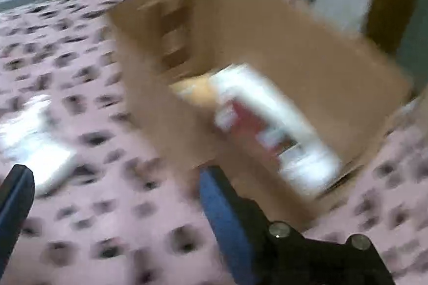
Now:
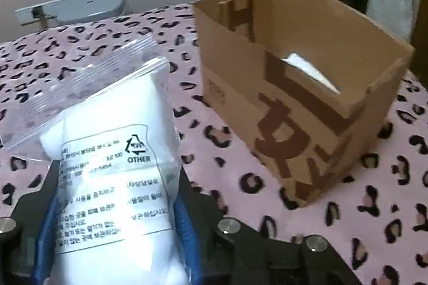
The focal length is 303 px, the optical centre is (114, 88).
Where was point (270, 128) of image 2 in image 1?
hidden
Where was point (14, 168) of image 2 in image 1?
out of view
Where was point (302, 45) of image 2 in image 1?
[258, 54]
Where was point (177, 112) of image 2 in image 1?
[92, 140]
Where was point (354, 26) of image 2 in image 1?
[330, 44]
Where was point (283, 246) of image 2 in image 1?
on the gripper
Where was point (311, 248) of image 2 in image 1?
on the gripper
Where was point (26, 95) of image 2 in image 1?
out of view
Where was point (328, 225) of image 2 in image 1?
out of view
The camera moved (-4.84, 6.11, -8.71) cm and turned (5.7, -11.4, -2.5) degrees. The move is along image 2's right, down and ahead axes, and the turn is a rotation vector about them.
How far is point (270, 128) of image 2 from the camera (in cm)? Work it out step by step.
Match in image 1: hidden, so can't triangulate
Estimated depth ≈ 29.8 cm
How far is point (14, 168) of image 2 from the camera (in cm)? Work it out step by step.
Match in image 1: out of view, so can't triangulate
Estimated depth ≈ 41.4 cm
